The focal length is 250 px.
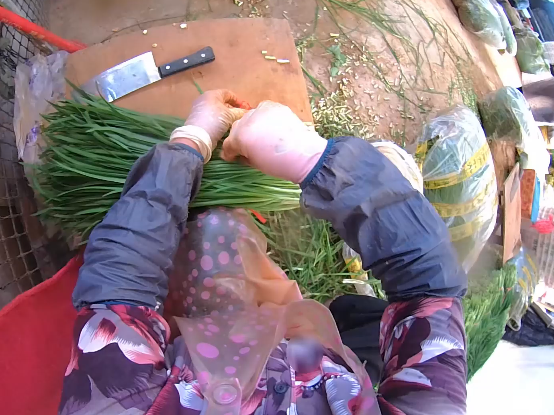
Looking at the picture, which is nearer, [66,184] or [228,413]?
[228,413]

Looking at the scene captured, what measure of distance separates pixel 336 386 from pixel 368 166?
20.5cm

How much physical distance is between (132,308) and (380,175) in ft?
0.830

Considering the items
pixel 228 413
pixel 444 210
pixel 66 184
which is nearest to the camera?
pixel 228 413

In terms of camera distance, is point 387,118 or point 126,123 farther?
point 387,118

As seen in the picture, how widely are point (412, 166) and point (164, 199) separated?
27.12 inches

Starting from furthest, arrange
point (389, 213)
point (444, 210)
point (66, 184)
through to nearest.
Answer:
point (444, 210), point (66, 184), point (389, 213)

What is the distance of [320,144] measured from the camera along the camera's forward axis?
0.237 meters

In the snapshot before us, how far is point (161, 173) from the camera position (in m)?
0.228

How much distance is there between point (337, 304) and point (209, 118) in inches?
23.06

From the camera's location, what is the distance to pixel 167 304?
0.343m

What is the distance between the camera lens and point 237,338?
0.807 ft

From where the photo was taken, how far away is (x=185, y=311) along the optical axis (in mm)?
313

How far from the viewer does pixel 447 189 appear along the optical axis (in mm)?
730

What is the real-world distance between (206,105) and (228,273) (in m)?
0.221

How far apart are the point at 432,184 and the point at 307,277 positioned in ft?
1.818

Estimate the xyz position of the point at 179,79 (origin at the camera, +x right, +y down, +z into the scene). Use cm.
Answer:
(-16.1, -22.2, 35.8)

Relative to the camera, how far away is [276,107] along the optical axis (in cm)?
25.9

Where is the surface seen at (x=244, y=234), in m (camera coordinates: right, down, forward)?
(-0.044, 0.036, 0.333)

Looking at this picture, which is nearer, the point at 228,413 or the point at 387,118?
the point at 228,413

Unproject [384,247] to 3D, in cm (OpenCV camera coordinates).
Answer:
(10.3, 3.8, 21.9)

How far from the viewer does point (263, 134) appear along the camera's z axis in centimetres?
24.3

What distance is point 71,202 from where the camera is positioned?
0.955 ft
